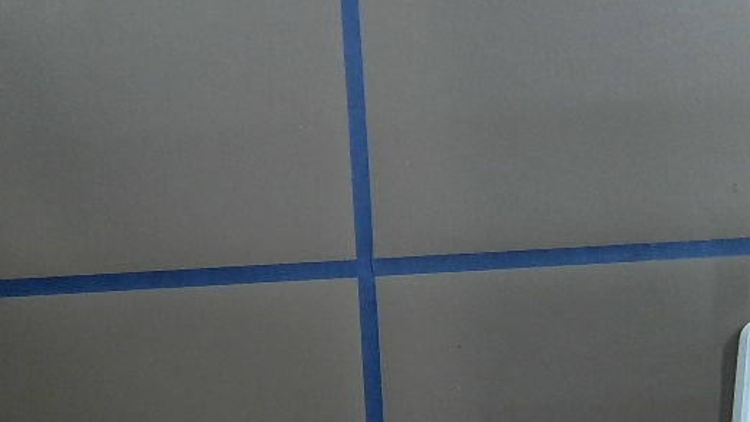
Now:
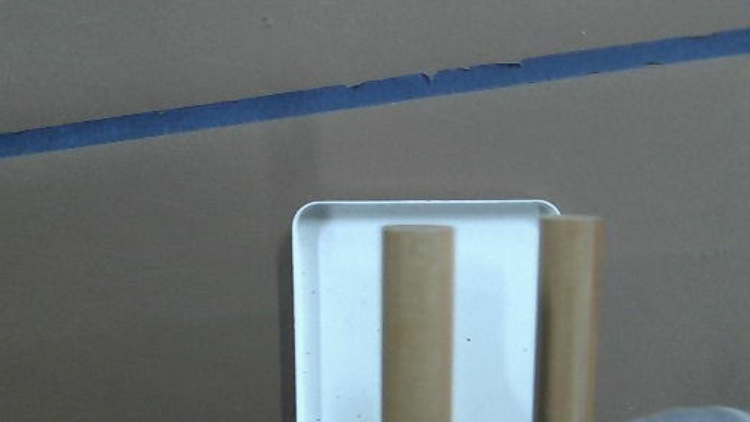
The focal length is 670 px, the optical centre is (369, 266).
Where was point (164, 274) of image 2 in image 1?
[639, 361]
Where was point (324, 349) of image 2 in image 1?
out of view
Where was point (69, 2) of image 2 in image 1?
[597, 161]
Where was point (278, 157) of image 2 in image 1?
[733, 284]
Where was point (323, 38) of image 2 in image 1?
out of view
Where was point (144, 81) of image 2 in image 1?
[643, 221]
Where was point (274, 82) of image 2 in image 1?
[737, 230]
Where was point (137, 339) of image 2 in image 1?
[613, 408]
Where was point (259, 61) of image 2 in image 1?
[728, 214]
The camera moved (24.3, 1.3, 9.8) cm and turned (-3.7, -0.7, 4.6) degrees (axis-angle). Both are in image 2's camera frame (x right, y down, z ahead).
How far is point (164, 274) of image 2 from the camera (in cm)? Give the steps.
Same point in image 1: (639, 361)
Lens distortion: small
With the camera's turn undone = (639, 361) rotated by (3.7, 0.7, -4.6) degrees = (652, 295)
Shift in x = 652 − 164 = 488 px
Pixels from centre = 652 − 369 = 283 px
Depth = (focal length × move right − pixels from centre × move ahead) ÷ shift = (670 × 24.3 − 283 × 9.8) ÷ 488 = (16281 − 2773.4) ÷ 488 = 13507.6 ÷ 488 = 27.7 cm
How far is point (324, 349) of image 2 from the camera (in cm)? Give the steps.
Same point in image 1: out of view, so can't triangulate
Depth by eye ≈ 27.8 cm
